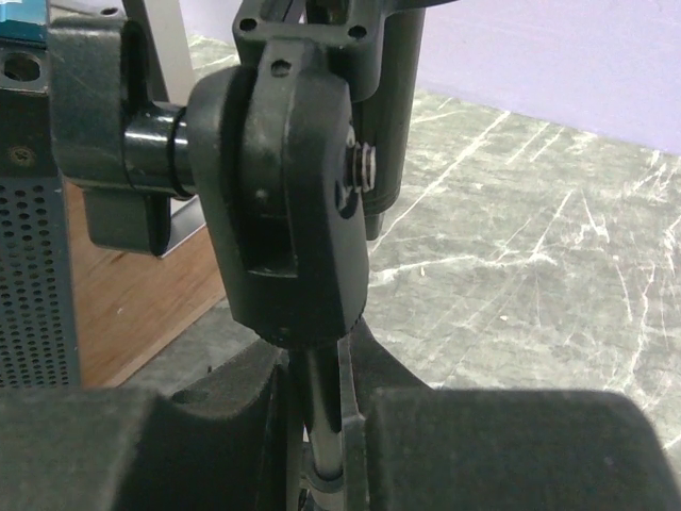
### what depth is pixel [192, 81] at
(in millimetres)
about 374 mm

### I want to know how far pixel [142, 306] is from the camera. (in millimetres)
about 382 mm

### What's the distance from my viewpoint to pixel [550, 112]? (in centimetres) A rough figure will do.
about 52 cm

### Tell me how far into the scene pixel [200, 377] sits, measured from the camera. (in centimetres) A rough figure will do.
about 35 cm

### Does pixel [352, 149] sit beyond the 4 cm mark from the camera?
yes

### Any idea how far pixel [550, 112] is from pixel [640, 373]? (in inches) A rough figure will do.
about 12 in

